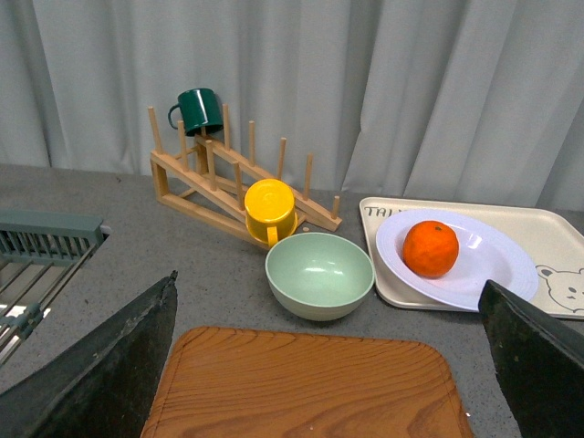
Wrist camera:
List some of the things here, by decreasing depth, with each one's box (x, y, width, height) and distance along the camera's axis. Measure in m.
1. wooden rack: [148, 104, 193, 145]; 0.710 m
2. dark green mug: [168, 89, 55, 48]; 0.641 m
3. cream tray: [360, 197, 224, 122]; 0.627 m
4. gray metal rack: [0, 210, 106, 156]; 0.618 m
5. white plate: [376, 209, 162, 102]; 0.583 m
6. green bowl: [266, 233, 109, 88]; 0.510 m
7. orange fruit: [402, 221, 57, 57]; 0.497 m
8. yellow mug: [245, 179, 52, 68]; 0.479 m
9. brown wooden board: [141, 327, 332, 111]; 0.368 m

